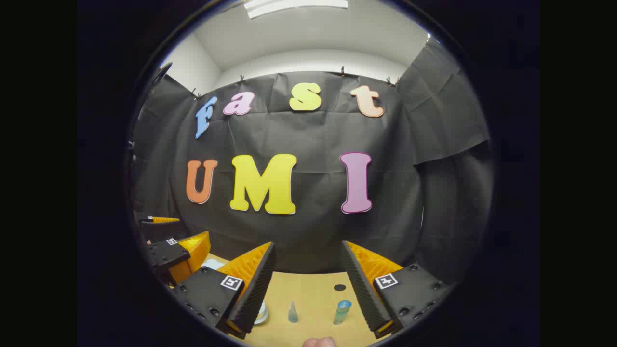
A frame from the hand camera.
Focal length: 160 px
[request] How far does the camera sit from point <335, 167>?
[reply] 29.9 in
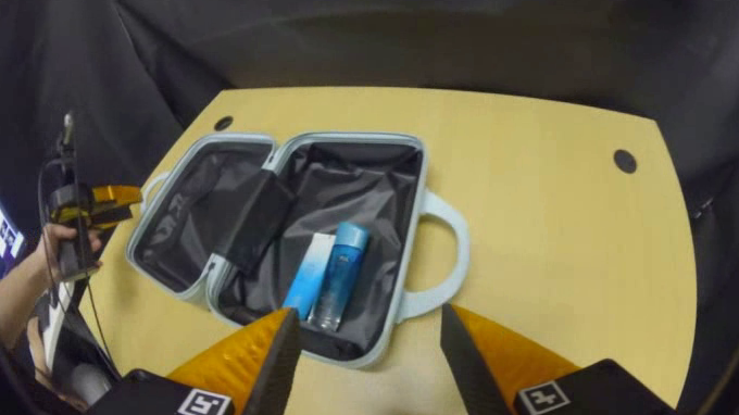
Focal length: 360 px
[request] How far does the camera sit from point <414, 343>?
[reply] 15.4 in
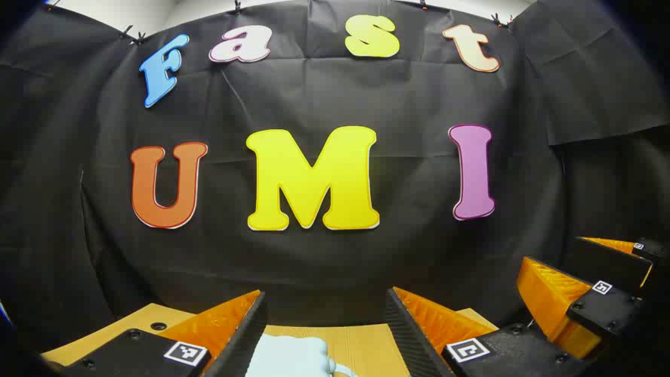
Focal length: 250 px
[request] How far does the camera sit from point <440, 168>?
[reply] 22.2 in
